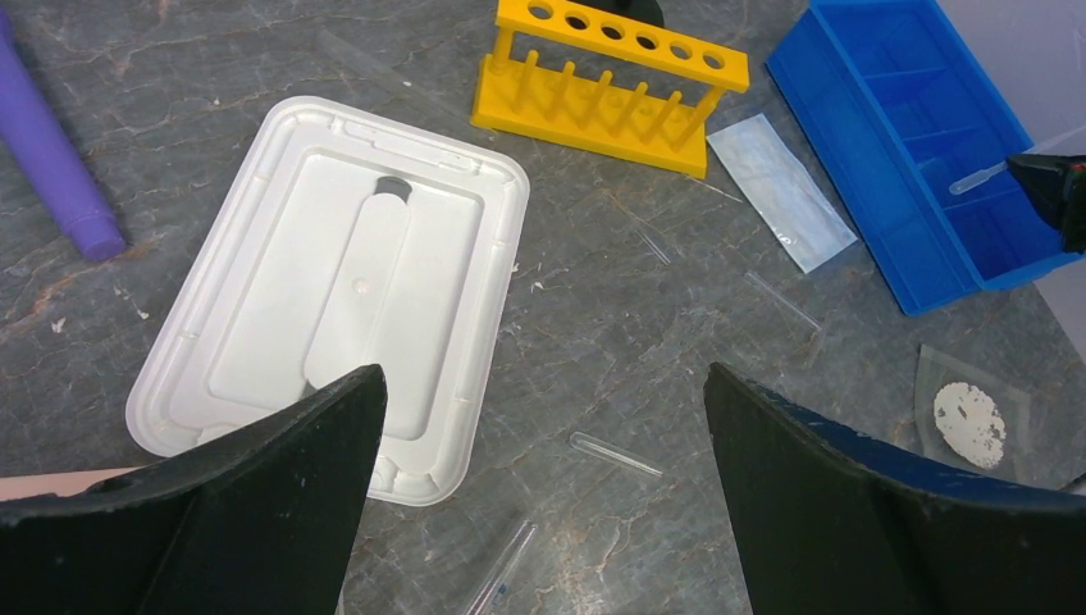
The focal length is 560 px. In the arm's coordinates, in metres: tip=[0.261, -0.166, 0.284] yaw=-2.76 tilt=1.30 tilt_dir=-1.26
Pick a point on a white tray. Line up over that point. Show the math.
White tray: at (333, 258)
Spot straight below the gripper: (451, 482)
Gap right in the image ≈ -0.100 m
Gap up in the image ≈ 0.164 m
Image right, in the arm's axes = (cos(yaw), sin(yaw)) = (cos(-2.76), sin(-2.76)) = (-0.928, -0.372)
Image up, in the arm's axes = (-sin(yaw), cos(yaw)) = (0.372, -0.928)
Move = gap right × image right + gap up × image up = -0.100 × (-0.928, -0.372) + 0.164 × (0.372, -0.928) = (0.154, -0.115) m
Target = tip + move = (0.261, -0.166) + (0.154, -0.115) = (0.415, -0.281) m
Length of the move = √(0.154² + (-0.115)²) = 0.192 m
Lined up before the move (within 0.02 m)? 0.192 ≥ 0.02, so no
